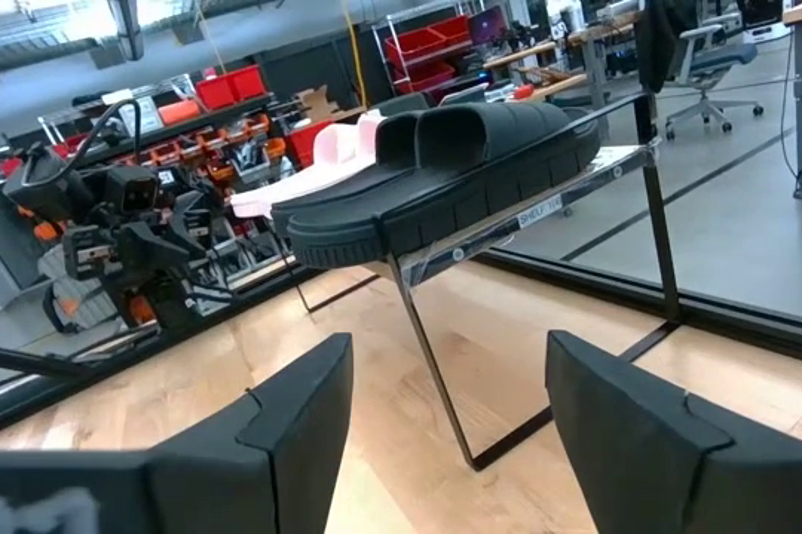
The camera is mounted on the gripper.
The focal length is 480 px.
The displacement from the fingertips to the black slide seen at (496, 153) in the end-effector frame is four centimetres right, two centimetres up and nineteen centimetres forward.
